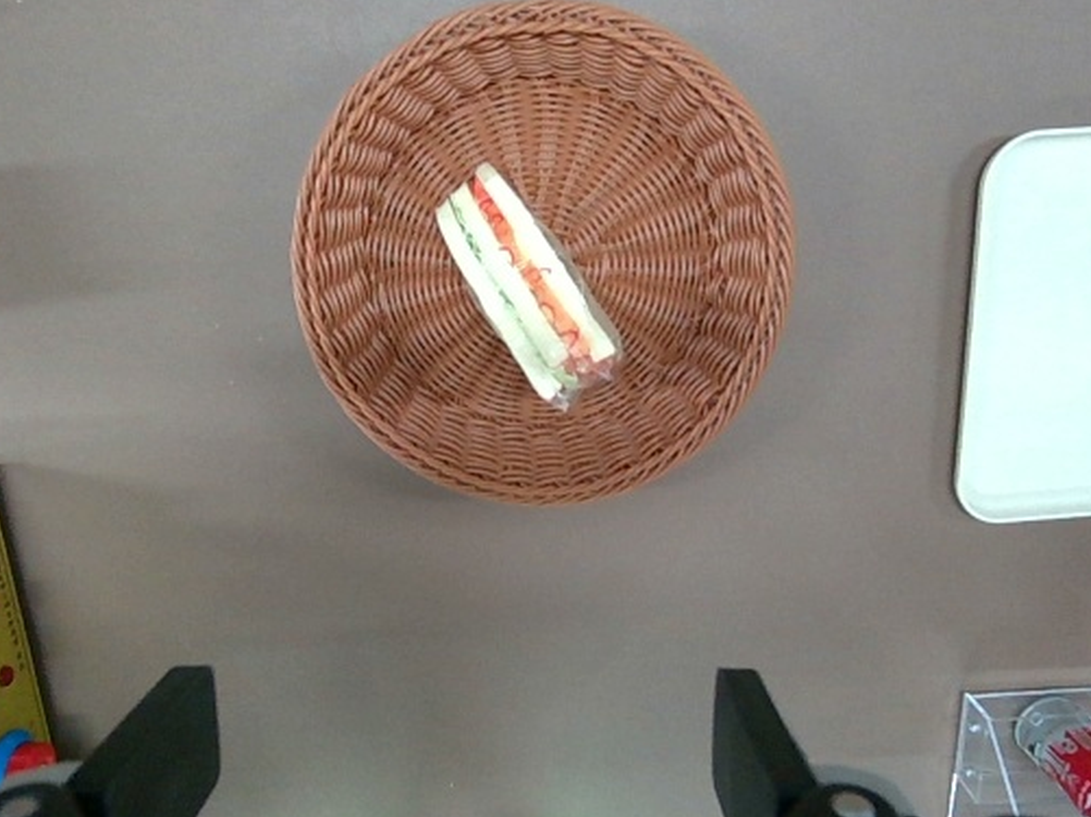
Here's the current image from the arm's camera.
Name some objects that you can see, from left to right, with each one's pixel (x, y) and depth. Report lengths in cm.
- wrapped sandwich: [521, 279], 45.9 cm
- brown wicker basket: [665, 188], 52.1 cm

